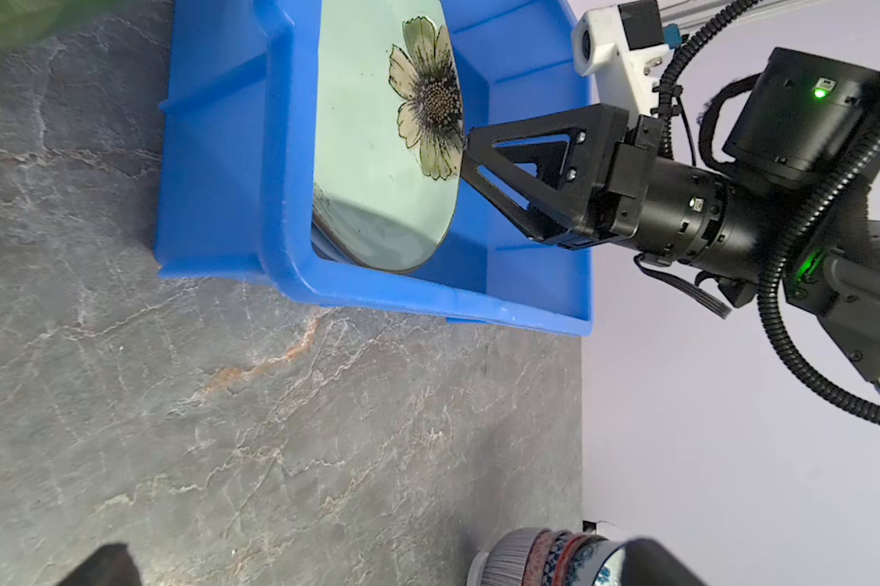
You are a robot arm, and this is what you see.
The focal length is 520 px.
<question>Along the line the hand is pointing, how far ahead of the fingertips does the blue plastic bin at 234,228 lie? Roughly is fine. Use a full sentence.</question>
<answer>The approach-axis offset between the TCP and the blue plastic bin at 234,228 is 11 cm.</answer>
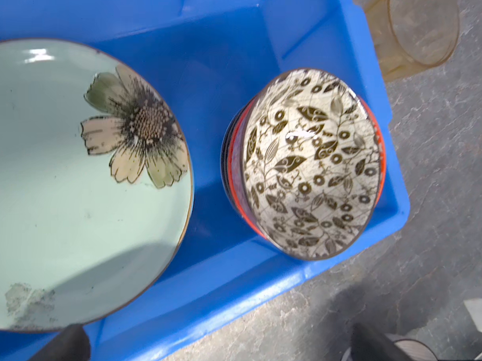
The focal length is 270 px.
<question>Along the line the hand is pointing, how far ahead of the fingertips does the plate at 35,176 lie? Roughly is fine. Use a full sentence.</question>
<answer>The approach-axis offset between the TCP and the plate at 35,176 is 13 cm.</answer>
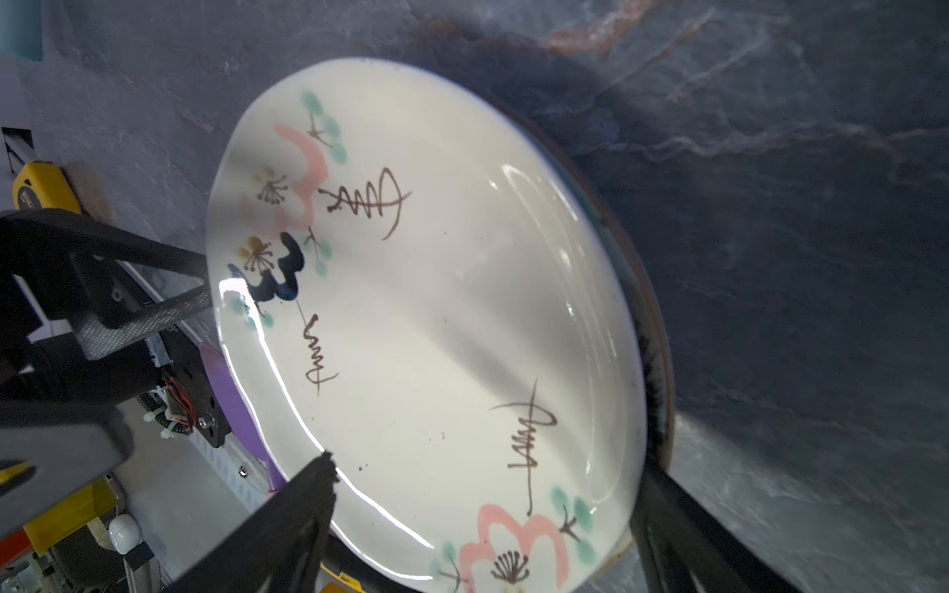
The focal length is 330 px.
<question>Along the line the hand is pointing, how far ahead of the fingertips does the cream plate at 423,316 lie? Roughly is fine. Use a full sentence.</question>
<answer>The approach-axis offset between the TCP and the cream plate at 423,316 is 5 cm.</answer>
